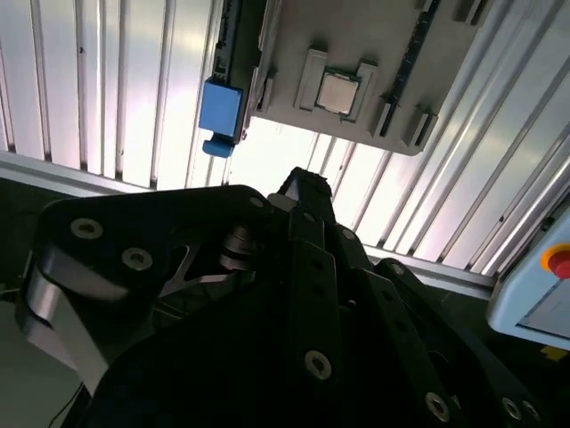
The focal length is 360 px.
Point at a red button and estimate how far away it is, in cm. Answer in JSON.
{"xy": [558, 262], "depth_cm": 36.4}
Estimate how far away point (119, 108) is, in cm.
36.3
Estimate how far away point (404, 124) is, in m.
0.345
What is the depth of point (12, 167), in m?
0.404
